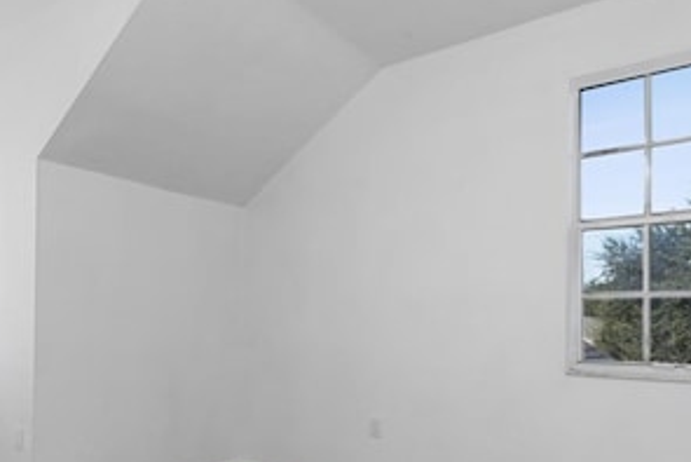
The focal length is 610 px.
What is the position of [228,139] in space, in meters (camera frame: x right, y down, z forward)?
(-0.77, -0.56, 3.90)

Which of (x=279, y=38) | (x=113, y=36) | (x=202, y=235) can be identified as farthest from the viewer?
(x=202, y=235)

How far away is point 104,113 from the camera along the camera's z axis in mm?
3152

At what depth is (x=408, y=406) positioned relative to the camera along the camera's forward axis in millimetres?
3642

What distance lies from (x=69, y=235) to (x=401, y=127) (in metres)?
2.09

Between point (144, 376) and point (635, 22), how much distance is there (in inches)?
125

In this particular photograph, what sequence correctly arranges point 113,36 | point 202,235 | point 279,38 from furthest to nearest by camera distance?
point 202,235 → point 279,38 → point 113,36

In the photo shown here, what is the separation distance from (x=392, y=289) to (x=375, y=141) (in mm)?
939

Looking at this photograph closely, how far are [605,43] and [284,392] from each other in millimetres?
2694

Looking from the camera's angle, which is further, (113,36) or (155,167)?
(155,167)

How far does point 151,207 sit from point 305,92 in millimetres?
1196

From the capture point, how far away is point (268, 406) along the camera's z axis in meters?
4.21

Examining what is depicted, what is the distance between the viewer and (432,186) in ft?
12.4

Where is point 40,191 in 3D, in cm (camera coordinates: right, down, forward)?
(-166, -22, 310)

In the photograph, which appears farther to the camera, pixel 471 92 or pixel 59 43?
pixel 471 92

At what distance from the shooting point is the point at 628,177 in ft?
11.1

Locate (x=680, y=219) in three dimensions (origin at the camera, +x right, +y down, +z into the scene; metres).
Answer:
(1.49, -0.02, 3.23)

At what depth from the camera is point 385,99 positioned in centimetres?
403

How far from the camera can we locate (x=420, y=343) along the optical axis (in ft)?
12.0

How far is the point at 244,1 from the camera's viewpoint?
312 cm

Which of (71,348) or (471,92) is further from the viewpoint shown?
(471,92)

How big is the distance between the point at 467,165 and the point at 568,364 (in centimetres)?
120

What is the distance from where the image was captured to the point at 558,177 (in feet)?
11.2
